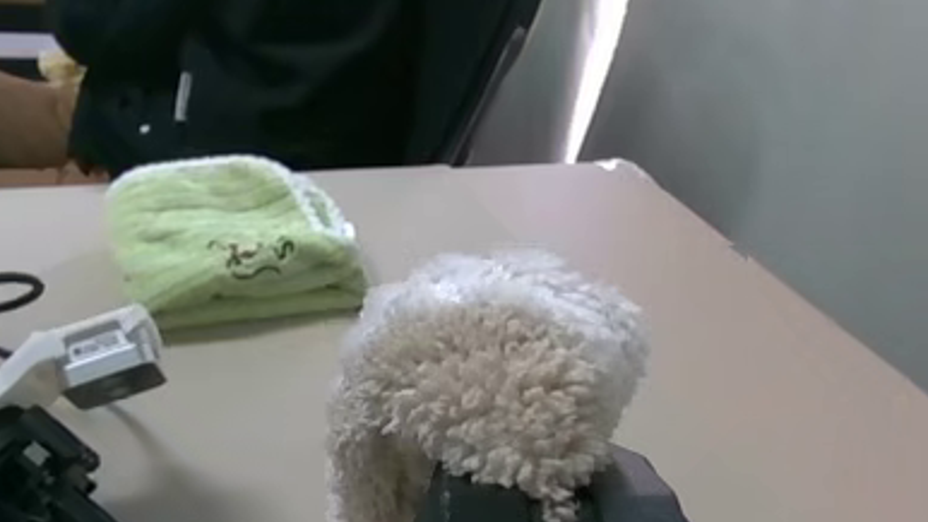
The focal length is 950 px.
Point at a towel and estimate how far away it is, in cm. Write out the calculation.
Location: (224, 239)
Opposite edges: (117, 252), (351, 226)
Size in pixels = √((351 − 117)² + (252 − 226)²) = 235 px
Actual size ≈ 14.9 cm
Depth = focal length × actual size / size in pixels = 950 × 14.9 / 235 = 60.2 cm
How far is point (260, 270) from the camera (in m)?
0.56
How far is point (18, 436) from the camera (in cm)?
35.8
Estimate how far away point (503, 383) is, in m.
0.09
